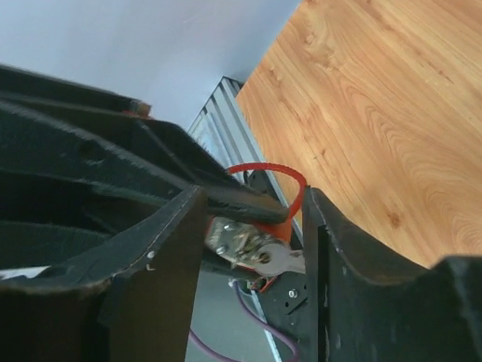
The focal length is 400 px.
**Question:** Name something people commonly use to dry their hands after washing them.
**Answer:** A towel

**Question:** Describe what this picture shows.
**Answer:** A close-up, tilted view shows dark gripper fingers near a shiny metallic piece and a red wire or loop, with a light wood-grain surface behind them.

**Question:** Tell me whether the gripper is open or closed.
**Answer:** The gripper looks mostly closed, with only a narrow gap between its fingers.

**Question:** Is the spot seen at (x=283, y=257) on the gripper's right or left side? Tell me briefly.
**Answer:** Right.

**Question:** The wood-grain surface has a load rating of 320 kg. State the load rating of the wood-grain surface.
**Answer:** 320 kg

